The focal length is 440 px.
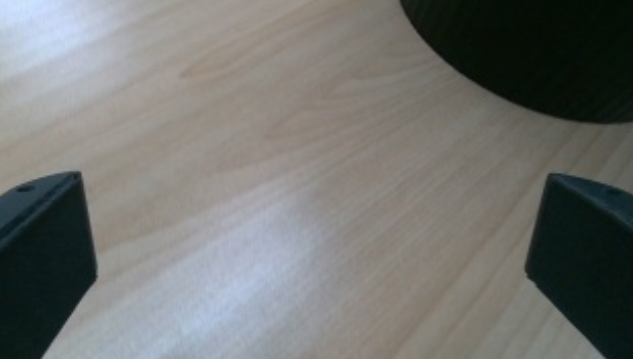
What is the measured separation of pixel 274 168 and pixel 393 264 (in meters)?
0.067

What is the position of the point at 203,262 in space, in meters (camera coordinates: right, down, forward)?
(-0.045, 0.033, 0.172)

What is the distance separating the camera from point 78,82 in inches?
8.20

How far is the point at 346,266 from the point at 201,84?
116 mm

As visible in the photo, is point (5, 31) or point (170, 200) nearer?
point (170, 200)

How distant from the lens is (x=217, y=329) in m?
0.159

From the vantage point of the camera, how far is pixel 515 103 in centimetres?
25.6

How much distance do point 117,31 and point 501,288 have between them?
0.740 ft

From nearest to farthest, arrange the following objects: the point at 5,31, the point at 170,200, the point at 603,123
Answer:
1. the point at 170,200
2. the point at 5,31
3. the point at 603,123

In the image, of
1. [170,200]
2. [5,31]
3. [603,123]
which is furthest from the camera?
[603,123]

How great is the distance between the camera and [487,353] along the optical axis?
6.87 inches

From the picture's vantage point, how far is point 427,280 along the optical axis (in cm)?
18.6

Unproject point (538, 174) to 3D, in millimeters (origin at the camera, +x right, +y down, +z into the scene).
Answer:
(111, -2, 231)

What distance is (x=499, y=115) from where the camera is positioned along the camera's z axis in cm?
24.8

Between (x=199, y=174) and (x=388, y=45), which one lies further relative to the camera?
(x=388, y=45)

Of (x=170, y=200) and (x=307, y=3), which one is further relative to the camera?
(x=307, y=3)

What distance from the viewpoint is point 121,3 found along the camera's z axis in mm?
242

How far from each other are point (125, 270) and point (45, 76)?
0.364ft

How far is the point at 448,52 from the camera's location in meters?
0.260

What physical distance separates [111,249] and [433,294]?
13.1 centimetres

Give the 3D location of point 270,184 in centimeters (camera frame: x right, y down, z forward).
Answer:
(-2.1, 0.2, 19.7)

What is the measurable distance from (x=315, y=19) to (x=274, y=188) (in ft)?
0.393

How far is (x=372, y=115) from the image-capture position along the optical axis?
0.231 m
